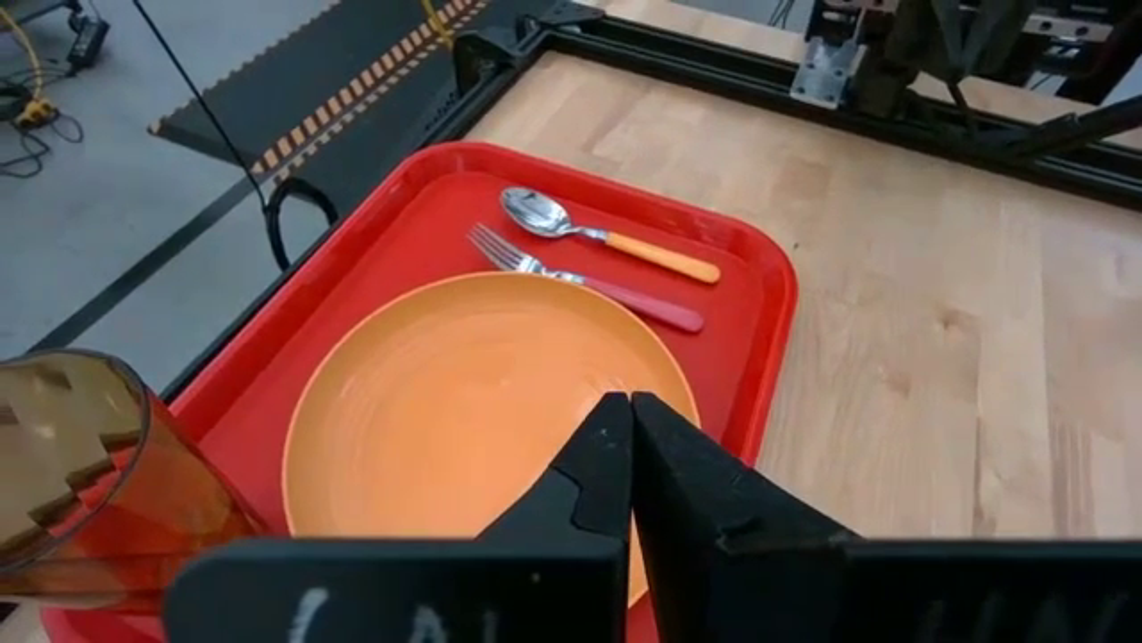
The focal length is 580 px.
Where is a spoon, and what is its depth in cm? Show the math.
Position in the image: (532, 208)
Endpoints: (502, 198), (703, 282)
Apparent size = √((703 - 502)² + (282 - 198)²) = 218 px
Actual size ≈ 18.3 cm
Distance = focal length × actual size / apparent size = 580 × 18.3 / 218 = 48.7 cm
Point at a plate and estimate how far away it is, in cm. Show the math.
Position in the image: (454, 392)
Endpoints: (284, 494), (636, 316)
Apparent size = √((636 - 284)² + (494 - 316)²) = 394 px
Actual size ≈ 24.2 cm
Distance = focal length × actual size / apparent size = 580 × 24.2 / 394 = 35.6 cm
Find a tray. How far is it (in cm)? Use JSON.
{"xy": [398, 247], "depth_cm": 48.1}
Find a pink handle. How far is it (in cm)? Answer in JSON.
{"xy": [671, 313], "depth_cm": 44.4}
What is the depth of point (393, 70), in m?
2.035
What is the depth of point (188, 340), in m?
1.353
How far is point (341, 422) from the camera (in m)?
0.361
